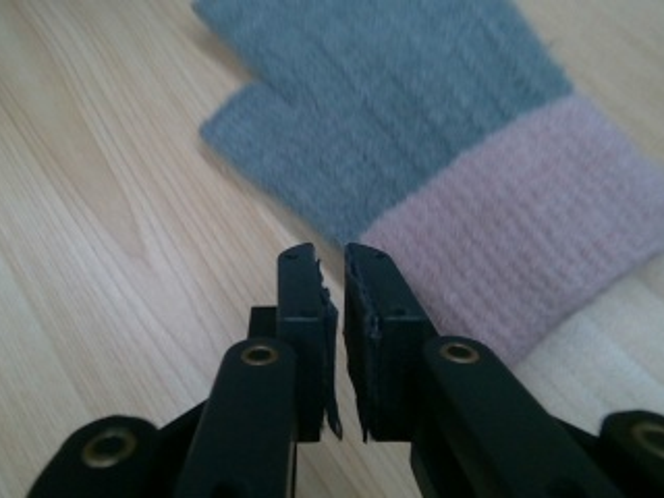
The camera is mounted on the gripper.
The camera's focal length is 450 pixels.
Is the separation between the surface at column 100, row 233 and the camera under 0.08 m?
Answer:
no
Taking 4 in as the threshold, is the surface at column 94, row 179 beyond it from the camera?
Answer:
yes
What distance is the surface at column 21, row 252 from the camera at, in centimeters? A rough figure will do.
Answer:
14 cm
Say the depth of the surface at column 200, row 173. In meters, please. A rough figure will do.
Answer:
0.15 m
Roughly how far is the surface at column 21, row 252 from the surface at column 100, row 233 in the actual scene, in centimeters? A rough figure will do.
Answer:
3 cm
